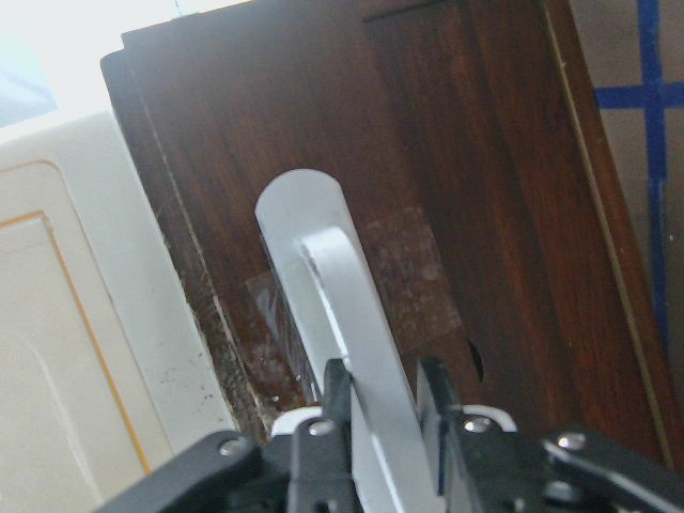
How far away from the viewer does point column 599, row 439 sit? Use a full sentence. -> In camera coordinates, point column 599, row 439 has a depth of 10.4cm.
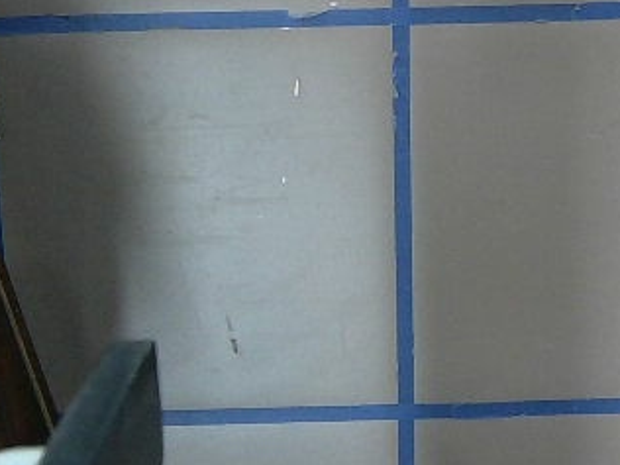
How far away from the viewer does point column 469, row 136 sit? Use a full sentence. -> In camera coordinates, point column 469, row 136 has a depth of 51.4cm.
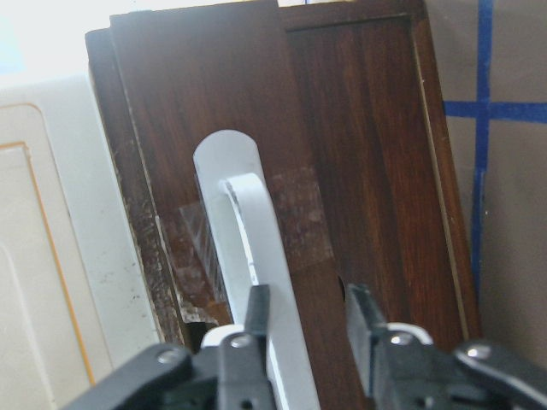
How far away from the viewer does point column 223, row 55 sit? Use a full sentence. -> In camera coordinates, point column 223, row 55 has a depth of 19.9cm.
